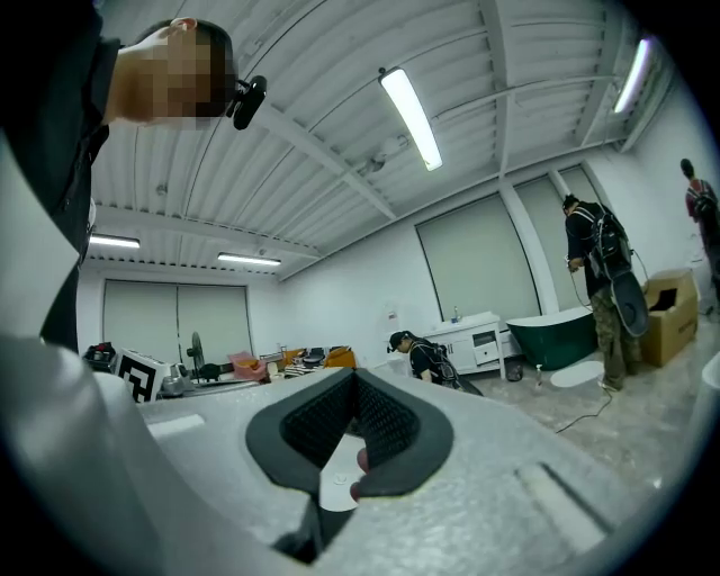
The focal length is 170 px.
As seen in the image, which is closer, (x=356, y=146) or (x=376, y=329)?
(x=356, y=146)

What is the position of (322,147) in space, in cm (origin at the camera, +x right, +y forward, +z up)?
(-30.9, 133.7, 128.9)

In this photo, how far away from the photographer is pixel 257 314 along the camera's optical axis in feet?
13.367

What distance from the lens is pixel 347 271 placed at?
3.553 m

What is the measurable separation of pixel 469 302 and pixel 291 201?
9.877 ft

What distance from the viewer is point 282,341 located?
442.6 cm

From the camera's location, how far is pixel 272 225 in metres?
2.522

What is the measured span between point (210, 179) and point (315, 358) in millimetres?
3553

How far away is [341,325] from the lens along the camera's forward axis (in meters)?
3.536

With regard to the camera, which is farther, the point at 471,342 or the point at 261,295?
the point at 261,295

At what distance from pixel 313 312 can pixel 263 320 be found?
4.803ft

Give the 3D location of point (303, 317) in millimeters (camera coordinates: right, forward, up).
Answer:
(-1331, 4201, -869)

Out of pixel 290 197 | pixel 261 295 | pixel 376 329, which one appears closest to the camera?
pixel 290 197

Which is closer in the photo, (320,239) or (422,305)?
(422,305)

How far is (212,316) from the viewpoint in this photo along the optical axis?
10.724 ft

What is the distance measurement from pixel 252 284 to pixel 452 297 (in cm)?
464.1

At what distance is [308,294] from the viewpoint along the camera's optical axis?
13.582 ft

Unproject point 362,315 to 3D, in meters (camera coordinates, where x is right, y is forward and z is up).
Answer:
(0.150, 3.272, -0.618)

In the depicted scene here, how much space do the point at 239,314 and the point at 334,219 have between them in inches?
132.24

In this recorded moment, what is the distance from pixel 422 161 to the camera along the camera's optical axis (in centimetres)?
181.8

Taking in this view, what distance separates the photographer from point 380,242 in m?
3.163

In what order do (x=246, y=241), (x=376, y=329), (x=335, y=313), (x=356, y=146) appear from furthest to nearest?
(x=335, y=313)
(x=376, y=329)
(x=246, y=241)
(x=356, y=146)

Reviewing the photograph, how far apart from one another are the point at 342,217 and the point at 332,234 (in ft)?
1.835

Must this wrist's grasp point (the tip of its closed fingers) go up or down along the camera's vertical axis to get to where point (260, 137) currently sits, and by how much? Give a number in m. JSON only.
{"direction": "up", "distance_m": 1.384}

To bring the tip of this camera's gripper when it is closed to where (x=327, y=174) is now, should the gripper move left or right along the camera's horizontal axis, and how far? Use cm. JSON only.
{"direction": "left", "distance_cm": 31.8}

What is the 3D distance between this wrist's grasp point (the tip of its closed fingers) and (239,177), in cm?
222.6

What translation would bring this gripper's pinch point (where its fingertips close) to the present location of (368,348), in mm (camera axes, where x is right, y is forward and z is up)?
(264, 3039, -1188)
